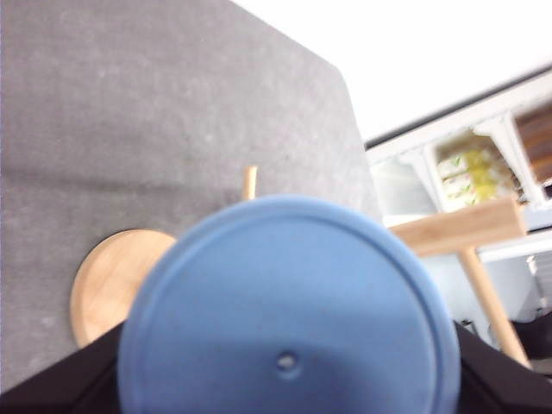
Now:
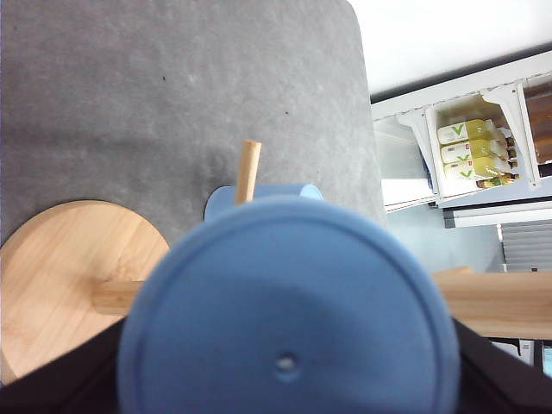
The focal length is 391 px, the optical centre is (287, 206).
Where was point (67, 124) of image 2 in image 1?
[122, 176]
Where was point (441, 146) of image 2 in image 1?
[442, 179]
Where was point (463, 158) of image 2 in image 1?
[465, 188]
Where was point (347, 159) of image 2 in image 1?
[345, 193]
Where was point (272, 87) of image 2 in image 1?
[272, 139]
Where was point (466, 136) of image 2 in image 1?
[464, 168]
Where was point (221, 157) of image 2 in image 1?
[235, 195]
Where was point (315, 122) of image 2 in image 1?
[313, 164]
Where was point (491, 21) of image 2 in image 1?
[466, 65]
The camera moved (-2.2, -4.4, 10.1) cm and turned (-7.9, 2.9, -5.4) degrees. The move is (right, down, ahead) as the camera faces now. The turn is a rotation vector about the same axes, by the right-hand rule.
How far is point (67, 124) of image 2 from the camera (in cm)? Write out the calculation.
Match in image 1: (122, 176)
Lens distortion: small
With the camera's turn undone = (122, 176) rotated by (7.9, -2.9, 5.4) degrees = (100, 102)
Disparity in x = 100 - 67 = 33 px
Pixels from centre = 100 - 287 = -187 px
Depth = (focal length * move right - pixels from centre * move ahead) / disparity = (391 * (-2.2) - (-187) * 10.1) / 33 = (-860.2 - (-1888.7)) / 33 = 1028.5 / 33 = 31.2 cm
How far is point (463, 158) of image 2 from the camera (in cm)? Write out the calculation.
Match in image 1: (465, 188)
Lens distortion: small
With the camera's turn undone = (465, 188) rotated by (7.9, -2.9, 5.4) degrees = (447, 150)
Disparity in x = 447 - 463 = -16 px
Pixels from centre = 447 - 287 = 160 px
Depth = (focal length * move right - pixels from centre * move ahead) / disparity = (391 * (-2.2) - 160 * 10.1) / (-16) = (-860.2 - 1616) / (-16) = -2476.2 / (-16) = 154.8 cm
